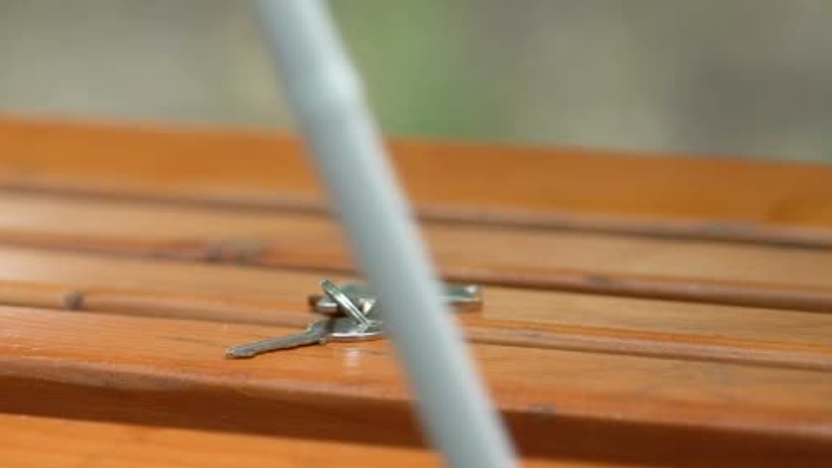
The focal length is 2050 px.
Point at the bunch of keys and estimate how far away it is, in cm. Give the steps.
Position in the image: (349, 318)
Edge pixels: (225, 352), (476, 285)
Apparent span = sqrt((476 - 225)**2 + (352 - 285)**2) = 260 px
Physical span ~ 8.5 cm
Depth = focal length * physical span / apparent span = 2050 * 8.5 / 260 = 67.0 cm
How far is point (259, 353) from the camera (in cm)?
63.7
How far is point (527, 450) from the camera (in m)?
0.60
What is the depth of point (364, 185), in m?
0.45
